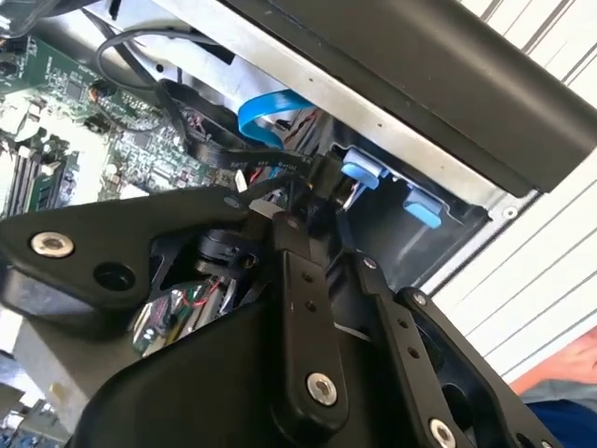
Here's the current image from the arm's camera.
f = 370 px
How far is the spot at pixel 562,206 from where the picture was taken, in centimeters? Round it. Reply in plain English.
The distance between the lens and the spot at pixel 562,206 is 31 cm.
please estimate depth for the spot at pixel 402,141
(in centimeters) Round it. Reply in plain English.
Seen from the camera, the spot at pixel 402,141 lies at a depth of 13 cm.
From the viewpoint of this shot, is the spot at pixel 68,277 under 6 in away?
Yes.
